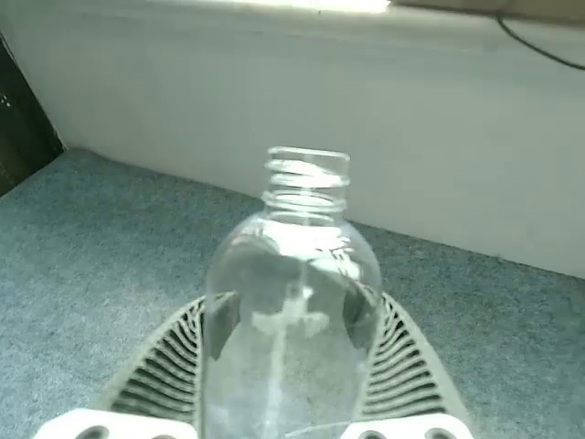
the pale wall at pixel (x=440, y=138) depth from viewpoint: 40.3 cm.
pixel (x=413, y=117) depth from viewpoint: 40.0 cm.
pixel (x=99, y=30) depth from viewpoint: 50.4 cm.
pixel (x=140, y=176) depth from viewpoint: 65.1 cm.
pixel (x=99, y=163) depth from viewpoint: 68.9 cm.
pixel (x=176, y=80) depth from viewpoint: 50.7 cm.
